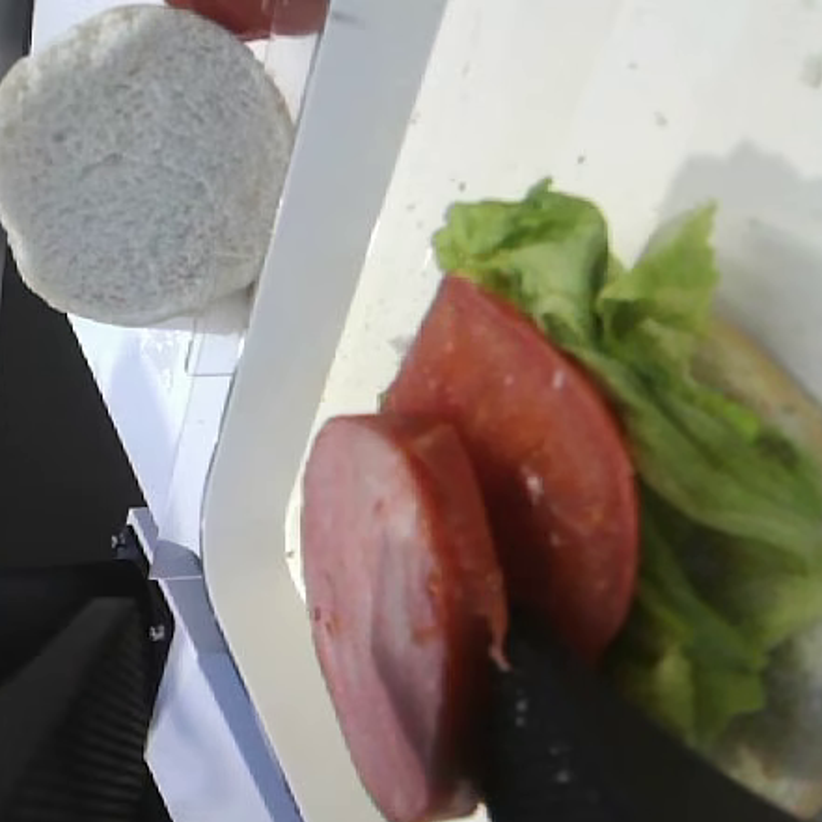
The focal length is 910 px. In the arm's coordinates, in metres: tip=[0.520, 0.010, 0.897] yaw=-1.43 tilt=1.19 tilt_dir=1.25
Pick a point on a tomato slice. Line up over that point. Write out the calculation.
Tomato slice: pixel (539, 433)
Going straight down, the gripper lands at: (380, 664)
Gap right in the image ≈ 0.015 m
Gap up in the image ≈ 0.031 m
Image right, in the arm's axes = (cos(yaw), sin(yaw)) = (cos(-1.43), sin(-1.43)) = (0.140, -0.990)
Image up, in the arm's axes = (-sin(yaw), cos(yaw)) = (0.990, 0.140)
Move = gap right * image right + gap up * image up = 0.015 * (0.140, -0.990) + 0.031 * (0.990, 0.140) = (0.033, -0.011) m
New position = tip + move = (0.520, 0.010) + (0.033, -0.011) = (0.553, -0.001) m
Distance to move = sqrt(0.033^2 + (-0.011)^2) = 0.035 m
Lined up to begin with (within 0.02 m)? 0.035 >= 0.02, so no
